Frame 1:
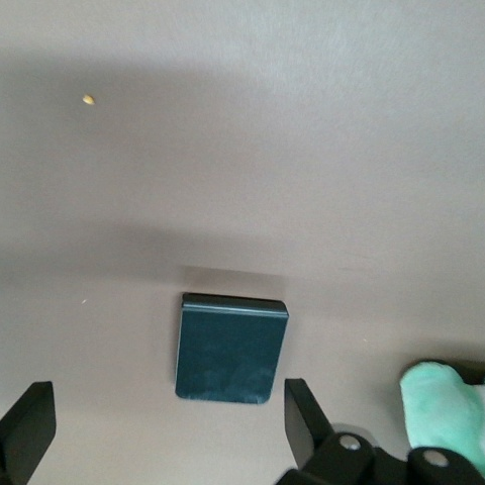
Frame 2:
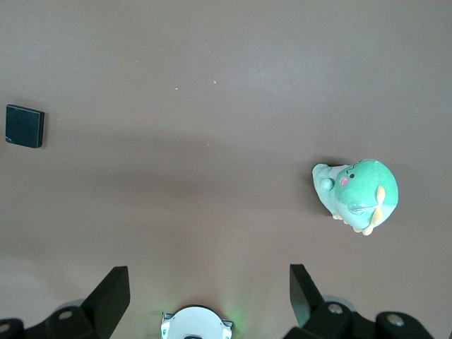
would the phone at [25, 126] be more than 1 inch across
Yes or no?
Yes.
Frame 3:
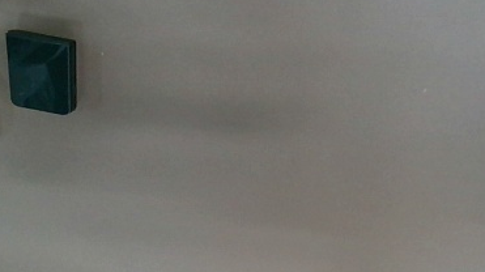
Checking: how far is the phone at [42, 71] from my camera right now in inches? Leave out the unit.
21.3
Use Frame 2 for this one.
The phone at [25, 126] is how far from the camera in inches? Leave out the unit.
23.2
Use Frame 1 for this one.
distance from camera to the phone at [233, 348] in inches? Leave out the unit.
10.7
